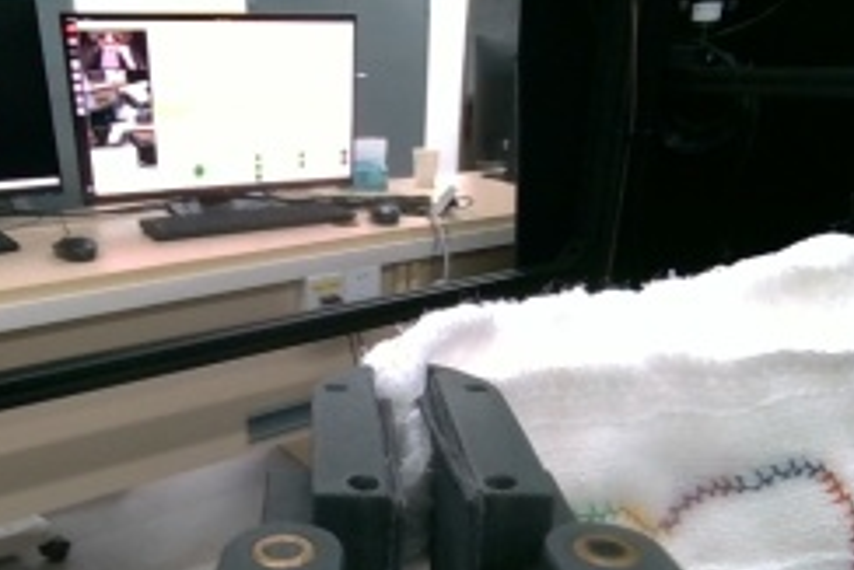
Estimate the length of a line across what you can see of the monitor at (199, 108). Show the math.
Actual size ≈ 60.4 cm
Edge pixels: (75, 108), (351, 108)
Size in pixels = 351 − 75 = 276 px
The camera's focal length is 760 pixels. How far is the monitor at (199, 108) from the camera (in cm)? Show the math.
Depth = focal length × actual size ÷ size in pixels = 760 × 60.4 ÷ 276 = 166.3 cm
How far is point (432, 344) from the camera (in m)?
0.12
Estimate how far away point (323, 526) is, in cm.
8.1
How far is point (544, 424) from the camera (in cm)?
11.5
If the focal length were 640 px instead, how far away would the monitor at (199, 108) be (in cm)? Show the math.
Depth = focal length × actual size ÷ size in pixels = 640 × 60.4 ÷ 276 = 140.1 cm
